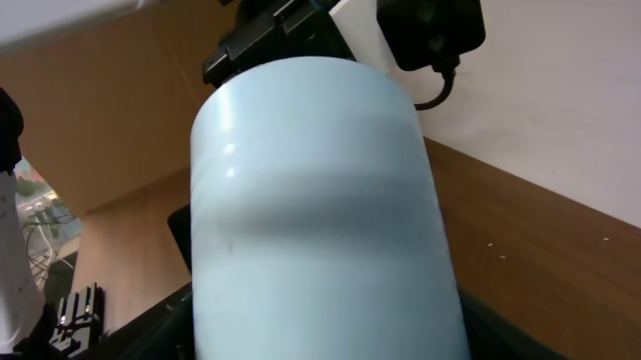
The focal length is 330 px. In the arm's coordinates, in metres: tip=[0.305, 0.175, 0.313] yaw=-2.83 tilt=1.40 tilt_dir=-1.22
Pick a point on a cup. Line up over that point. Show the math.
Cup: at (321, 220)
Spot straight below the gripper: (316, 298)
Gap right in the image: about 0.009 m
Gap up in the image: about -0.006 m, after correcting for the viewing angle (in raw pixels, the point is above the landing spot)
Image right, in the arm's axes = (cos(yaw), sin(yaw)) = (cos(-2.83), sin(-2.83)) = (-0.952, -0.307)
Image up, in the arm's axes = (-sin(yaw), cos(yaw)) = (0.307, -0.952)
Move = gap right * image right + gap up * image up = 0.009 * (-0.952, -0.307) + (-0.006) * (0.307, -0.952) = (-0.010, 0.003) m
Goal = tip + move = (0.305, 0.175) + (-0.010, 0.003) = (0.295, 0.178) m
Distance to move = sqrt((-0.010)^2 + 0.003^2) = 0.010 m
Lined up before moving (within 0.02 m)? 0.010 < 0.02, so yes
